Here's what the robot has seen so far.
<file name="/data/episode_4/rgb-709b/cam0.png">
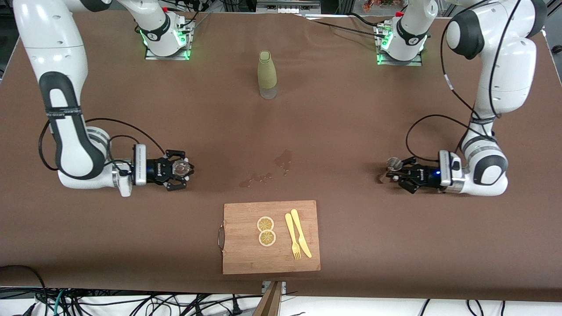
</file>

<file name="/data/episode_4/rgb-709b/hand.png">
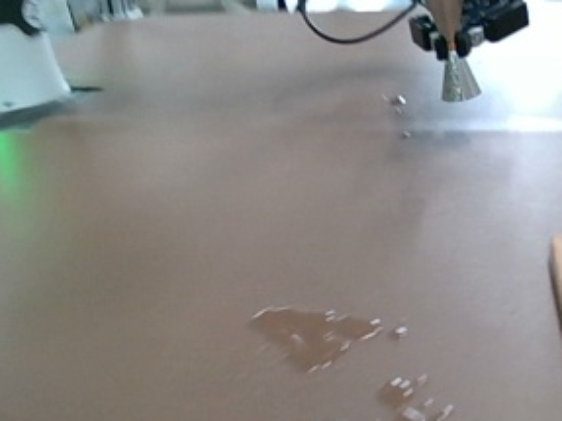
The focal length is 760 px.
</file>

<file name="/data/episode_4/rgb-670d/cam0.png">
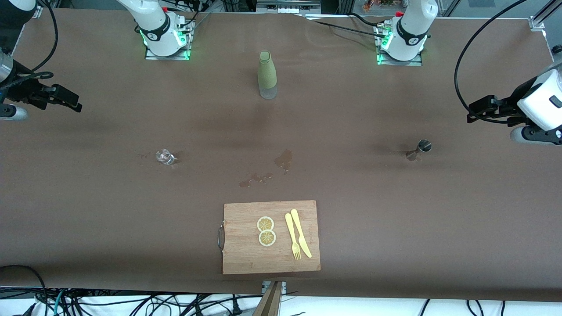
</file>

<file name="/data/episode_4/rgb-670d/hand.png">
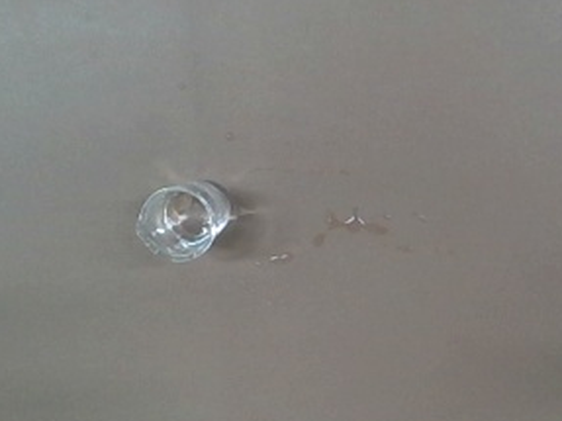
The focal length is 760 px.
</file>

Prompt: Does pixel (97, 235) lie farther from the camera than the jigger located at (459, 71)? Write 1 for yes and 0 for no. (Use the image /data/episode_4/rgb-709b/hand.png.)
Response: 0

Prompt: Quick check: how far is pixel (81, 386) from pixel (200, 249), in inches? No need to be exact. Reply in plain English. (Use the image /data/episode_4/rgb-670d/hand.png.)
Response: The Euclidean distance from pixel (81, 386) to pixel (200, 249) measures 6 inches.

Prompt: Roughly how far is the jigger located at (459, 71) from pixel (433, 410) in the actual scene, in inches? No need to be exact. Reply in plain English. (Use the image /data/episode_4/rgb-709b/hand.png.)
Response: The estimated distance from pixel (433, 410) to the jigger located at (459, 71) is 19 inches.

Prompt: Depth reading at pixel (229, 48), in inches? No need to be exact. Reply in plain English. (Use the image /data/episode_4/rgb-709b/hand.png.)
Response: The picture puts pixel (229, 48) at a depth of 52 inches.

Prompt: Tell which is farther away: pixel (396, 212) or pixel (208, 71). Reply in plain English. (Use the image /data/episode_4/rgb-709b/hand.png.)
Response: For pixel (396, 212) versus pixel (208, 71), the deeper object is pixel (208, 71).

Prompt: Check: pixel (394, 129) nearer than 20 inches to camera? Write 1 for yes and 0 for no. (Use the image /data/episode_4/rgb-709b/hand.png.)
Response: 0

